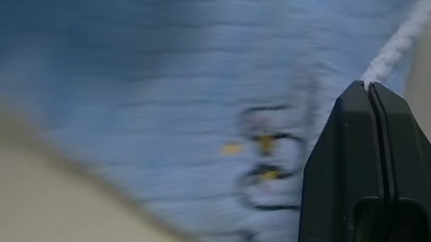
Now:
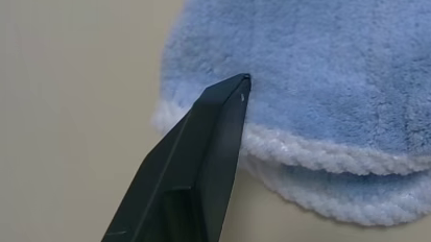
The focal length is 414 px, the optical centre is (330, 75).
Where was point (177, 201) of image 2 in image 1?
on the gripper
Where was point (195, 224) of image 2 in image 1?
on the gripper
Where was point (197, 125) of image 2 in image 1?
on the gripper
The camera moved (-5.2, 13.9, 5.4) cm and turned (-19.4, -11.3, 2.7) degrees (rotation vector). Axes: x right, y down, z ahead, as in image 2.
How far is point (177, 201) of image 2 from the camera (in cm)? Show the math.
Same point in image 1: it moves with the camera, so can't triangulate
Depth by eye ≈ 7.6 cm
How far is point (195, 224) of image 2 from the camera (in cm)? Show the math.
Same point in image 1: it moves with the camera, so can't triangulate
Depth by eye ≈ 8.2 cm
